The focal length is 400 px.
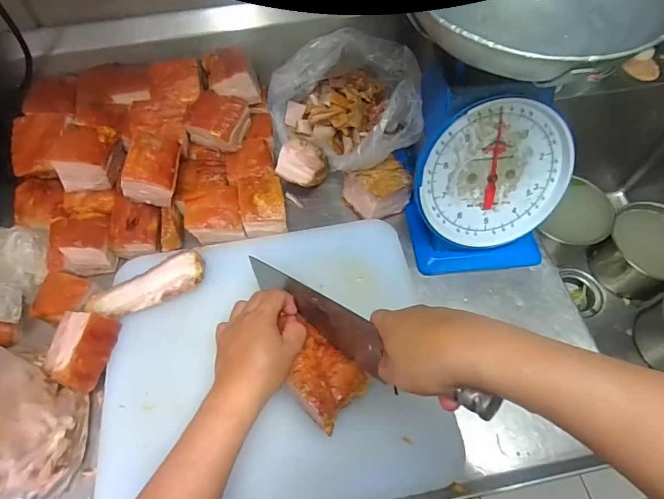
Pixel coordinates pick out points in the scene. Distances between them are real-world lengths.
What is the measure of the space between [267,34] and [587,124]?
82.0 centimetres

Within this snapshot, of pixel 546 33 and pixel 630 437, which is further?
pixel 546 33

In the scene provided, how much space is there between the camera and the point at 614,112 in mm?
956

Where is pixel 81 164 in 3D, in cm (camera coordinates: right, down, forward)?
(-33.1, -11.2, 53.5)

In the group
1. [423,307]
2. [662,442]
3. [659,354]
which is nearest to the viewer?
[662,442]

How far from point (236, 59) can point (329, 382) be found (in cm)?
51.8

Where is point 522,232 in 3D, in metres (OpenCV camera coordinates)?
(0.266, -0.023, 0.562)

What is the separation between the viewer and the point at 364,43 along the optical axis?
2.192ft

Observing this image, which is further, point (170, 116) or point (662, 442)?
point (170, 116)

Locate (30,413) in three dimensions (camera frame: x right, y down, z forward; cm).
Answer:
(-32.0, 17.4, 43.0)

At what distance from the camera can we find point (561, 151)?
1.665 feet

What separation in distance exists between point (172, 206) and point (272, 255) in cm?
17.0

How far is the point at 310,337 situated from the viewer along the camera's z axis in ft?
1.50

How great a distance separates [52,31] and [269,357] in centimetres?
63.6

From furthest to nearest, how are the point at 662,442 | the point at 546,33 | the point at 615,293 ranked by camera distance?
1. the point at 615,293
2. the point at 546,33
3. the point at 662,442

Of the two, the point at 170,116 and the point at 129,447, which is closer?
the point at 129,447

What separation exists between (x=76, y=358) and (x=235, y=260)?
0.21 meters

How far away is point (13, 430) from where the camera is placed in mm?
410

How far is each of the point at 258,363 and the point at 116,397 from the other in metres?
0.20

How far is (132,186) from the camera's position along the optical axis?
0.54 m

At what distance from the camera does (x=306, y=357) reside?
43.5 centimetres

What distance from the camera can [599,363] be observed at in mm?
242

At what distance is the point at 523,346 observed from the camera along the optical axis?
0.26 meters
